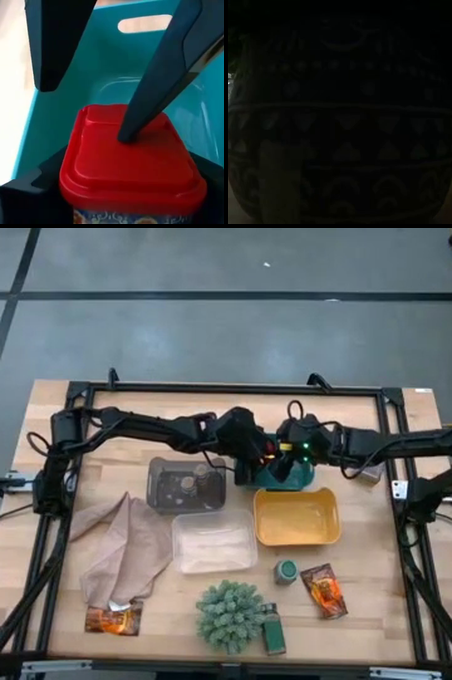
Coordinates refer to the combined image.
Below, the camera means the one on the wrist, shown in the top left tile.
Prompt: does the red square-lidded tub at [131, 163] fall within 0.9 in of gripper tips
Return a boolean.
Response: False

